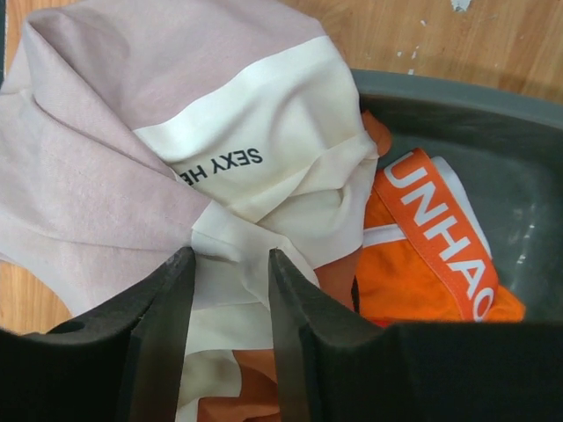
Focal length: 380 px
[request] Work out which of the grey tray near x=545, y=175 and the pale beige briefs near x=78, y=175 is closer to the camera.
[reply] The pale beige briefs
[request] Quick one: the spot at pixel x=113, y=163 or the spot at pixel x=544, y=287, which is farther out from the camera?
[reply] The spot at pixel x=544, y=287
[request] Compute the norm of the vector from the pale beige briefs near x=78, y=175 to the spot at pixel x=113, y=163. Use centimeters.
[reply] Around 1.4 cm
